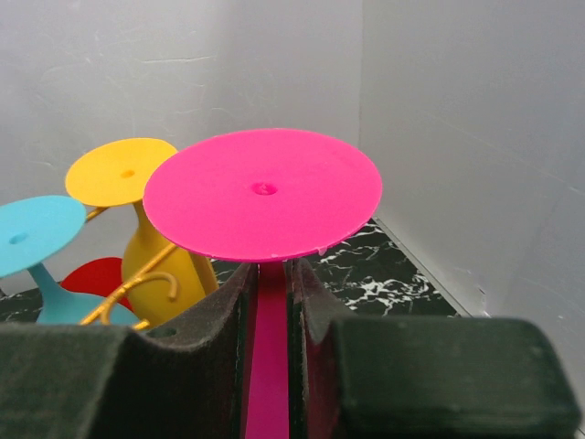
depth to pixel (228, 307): 88mm
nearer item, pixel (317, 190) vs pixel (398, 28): pixel (317, 190)
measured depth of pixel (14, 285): 646mm
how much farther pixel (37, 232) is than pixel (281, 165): 74mm
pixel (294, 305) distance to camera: 94mm
